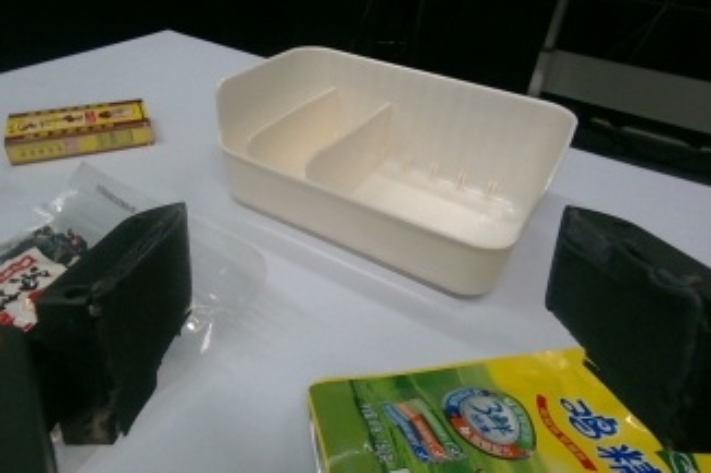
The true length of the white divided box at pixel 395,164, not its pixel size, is 258 millimetres.
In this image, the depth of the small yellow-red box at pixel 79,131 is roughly 419 millimetres.
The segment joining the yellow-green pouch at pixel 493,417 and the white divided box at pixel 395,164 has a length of 247 millimetres.
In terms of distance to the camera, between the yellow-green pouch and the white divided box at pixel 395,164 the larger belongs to the white divided box.
